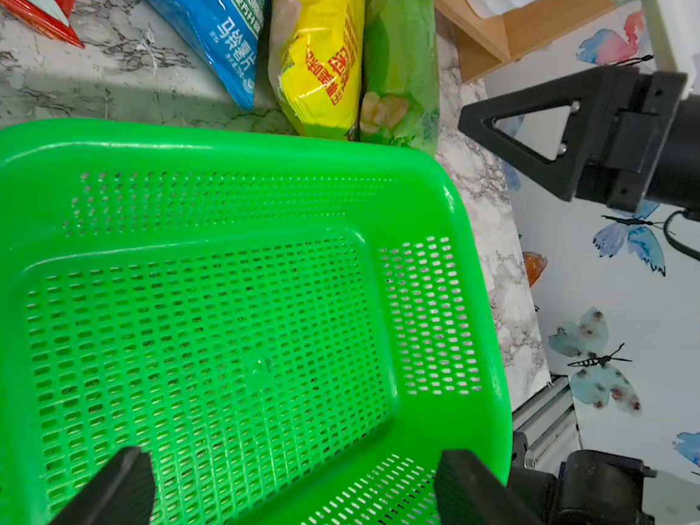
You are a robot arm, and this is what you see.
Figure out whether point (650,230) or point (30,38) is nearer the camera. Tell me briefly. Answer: point (30,38)
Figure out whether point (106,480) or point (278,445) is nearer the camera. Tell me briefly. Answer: point (106,480)
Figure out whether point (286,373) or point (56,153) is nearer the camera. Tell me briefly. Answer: point (56,153)
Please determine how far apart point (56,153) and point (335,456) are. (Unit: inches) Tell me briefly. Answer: Straight line: 11.7 in.
